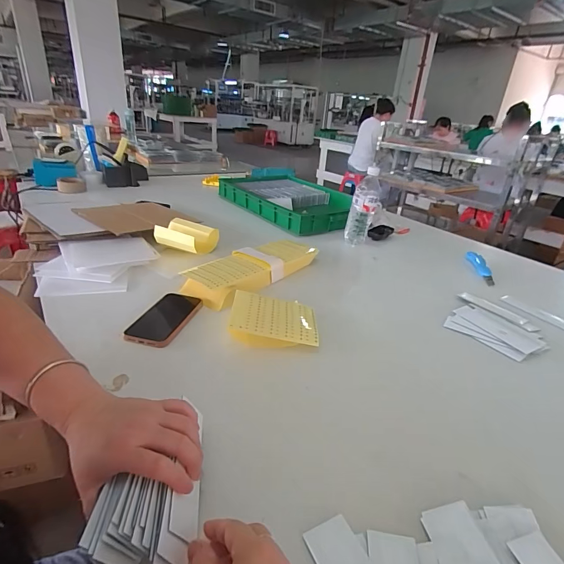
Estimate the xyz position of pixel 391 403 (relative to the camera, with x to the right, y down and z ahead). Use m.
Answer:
(0.159, 0.177, 0.513)

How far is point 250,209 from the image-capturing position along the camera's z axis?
1.247m

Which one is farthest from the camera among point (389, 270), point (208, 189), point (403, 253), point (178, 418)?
point (208, 189)

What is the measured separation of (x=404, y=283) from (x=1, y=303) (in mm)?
759

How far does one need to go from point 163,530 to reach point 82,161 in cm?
161.7

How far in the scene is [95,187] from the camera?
4.645 ft

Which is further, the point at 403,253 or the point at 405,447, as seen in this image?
the point at 403,253

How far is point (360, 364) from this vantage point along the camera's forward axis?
0.564m

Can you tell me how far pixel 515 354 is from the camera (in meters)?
0.603

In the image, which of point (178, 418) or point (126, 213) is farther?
point (126, 213)

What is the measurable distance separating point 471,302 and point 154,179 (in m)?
1.413

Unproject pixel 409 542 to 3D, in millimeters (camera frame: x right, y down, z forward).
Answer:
(117, 241, 325)

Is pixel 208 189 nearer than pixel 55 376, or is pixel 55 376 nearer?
pixel 55 376

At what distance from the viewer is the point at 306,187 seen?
1438 millimetres

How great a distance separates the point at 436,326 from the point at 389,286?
0.175 metres

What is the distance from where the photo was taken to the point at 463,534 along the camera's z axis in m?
0.321

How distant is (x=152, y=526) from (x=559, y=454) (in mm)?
647

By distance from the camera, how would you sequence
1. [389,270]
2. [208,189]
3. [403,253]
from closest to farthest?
[389,270] → [403,253] → [208,189]

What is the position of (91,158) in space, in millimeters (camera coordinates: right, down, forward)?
(-823, -532, 1523)

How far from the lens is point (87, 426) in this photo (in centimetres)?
34.2

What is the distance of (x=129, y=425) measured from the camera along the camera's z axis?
0.333 metres

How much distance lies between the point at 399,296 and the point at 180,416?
0.579 meters

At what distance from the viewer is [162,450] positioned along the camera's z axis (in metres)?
0.323
